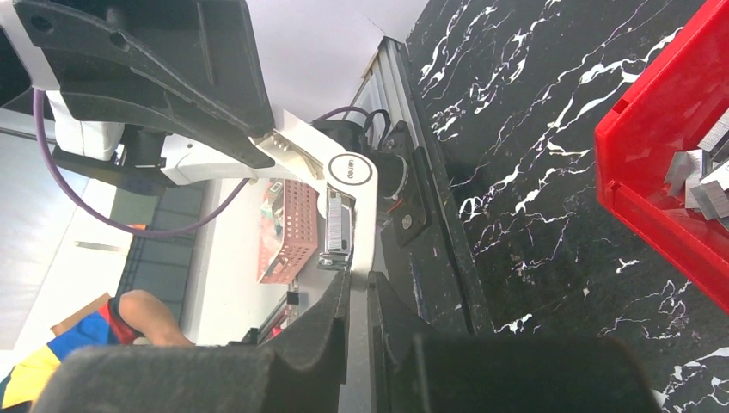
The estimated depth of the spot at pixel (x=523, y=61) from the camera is 0.38 meters.
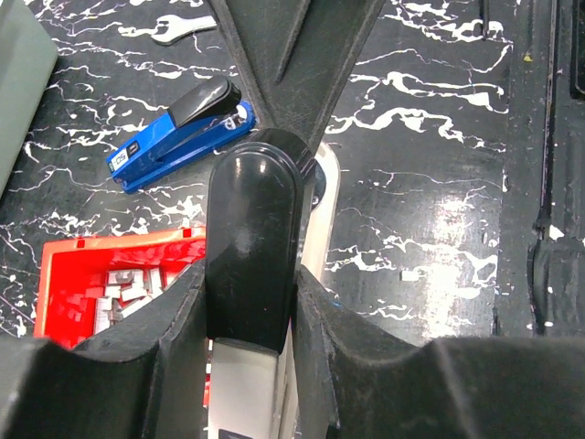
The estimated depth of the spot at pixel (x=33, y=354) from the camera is 0.03 meters.
